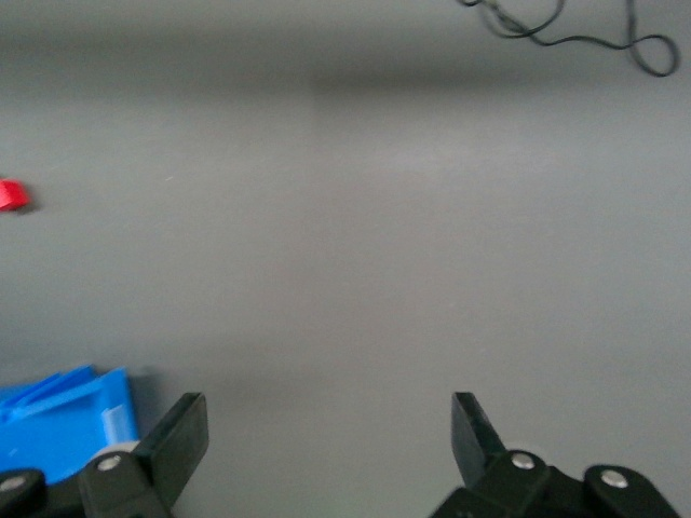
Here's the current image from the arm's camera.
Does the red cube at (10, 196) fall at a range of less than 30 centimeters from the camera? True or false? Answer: False
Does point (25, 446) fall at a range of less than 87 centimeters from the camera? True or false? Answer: True
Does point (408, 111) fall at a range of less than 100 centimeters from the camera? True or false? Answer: True
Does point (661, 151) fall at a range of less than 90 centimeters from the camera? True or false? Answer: True
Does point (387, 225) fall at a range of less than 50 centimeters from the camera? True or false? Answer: False
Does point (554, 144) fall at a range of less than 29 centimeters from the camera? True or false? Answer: False
